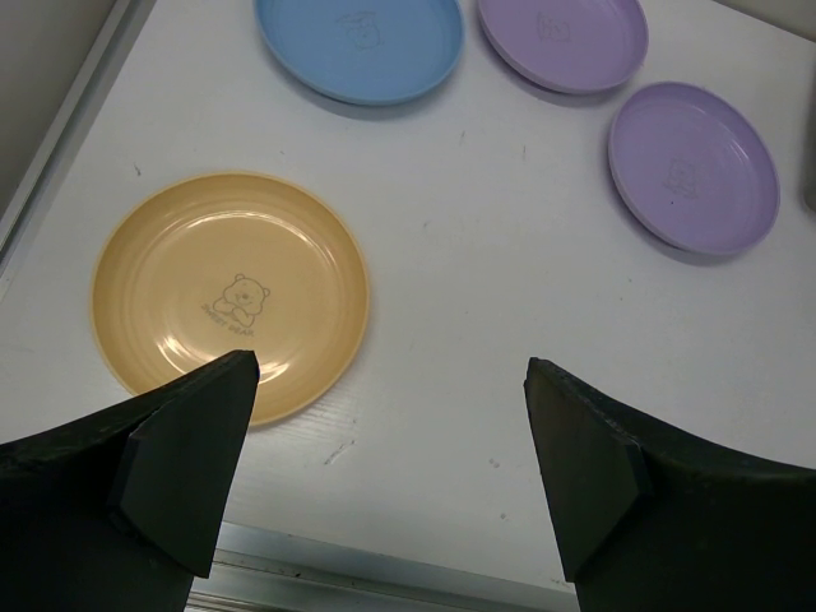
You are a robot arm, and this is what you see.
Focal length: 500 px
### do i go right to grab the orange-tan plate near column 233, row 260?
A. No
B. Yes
A. No

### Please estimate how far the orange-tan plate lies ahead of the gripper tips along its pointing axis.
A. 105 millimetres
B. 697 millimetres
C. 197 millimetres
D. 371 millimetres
C. 197 millimetres

